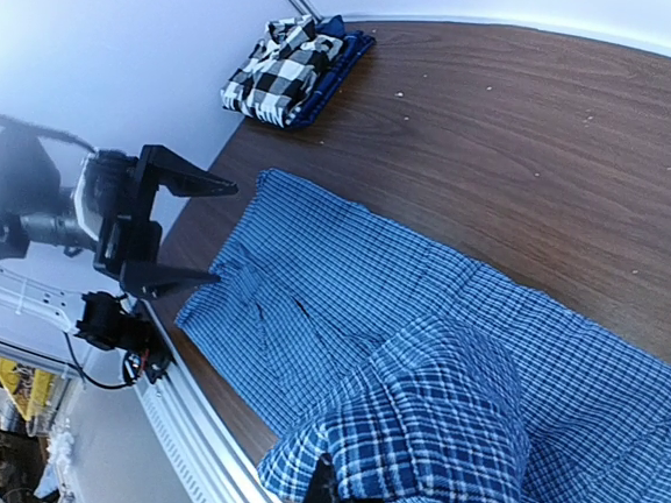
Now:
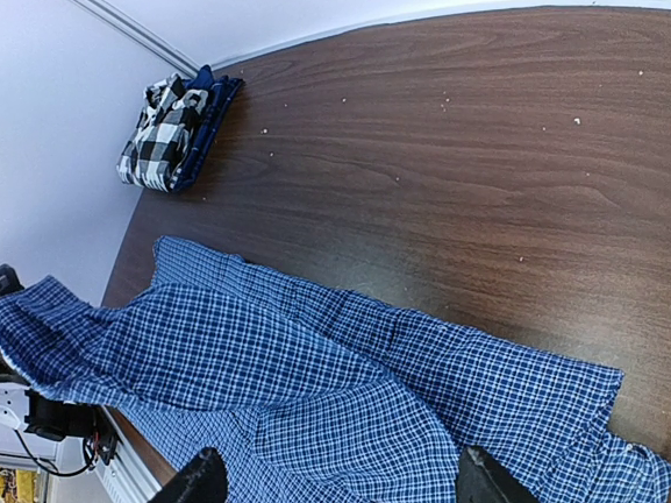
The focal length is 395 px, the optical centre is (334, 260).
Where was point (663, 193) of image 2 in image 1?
out of view
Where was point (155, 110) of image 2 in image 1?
[278, 45]
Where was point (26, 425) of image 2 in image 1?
[76, 330]
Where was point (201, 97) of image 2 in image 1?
[334, 44]
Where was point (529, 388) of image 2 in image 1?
[630, 378]
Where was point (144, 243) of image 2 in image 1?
[240, 172]
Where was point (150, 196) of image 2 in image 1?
[251, 126]
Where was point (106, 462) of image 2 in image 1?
[151, 381]
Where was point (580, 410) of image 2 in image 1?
[665, 405]
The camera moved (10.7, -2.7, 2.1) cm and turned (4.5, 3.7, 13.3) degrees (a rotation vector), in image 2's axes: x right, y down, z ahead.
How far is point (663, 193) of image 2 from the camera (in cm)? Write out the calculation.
In image 1: out of view, so can't triangulate
Depth ≈ 22.4 cm
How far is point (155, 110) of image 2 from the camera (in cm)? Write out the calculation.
In image 1: (278, 45)
Lens distortion: too large to triangulate
Depth ≈ 66.2 cm
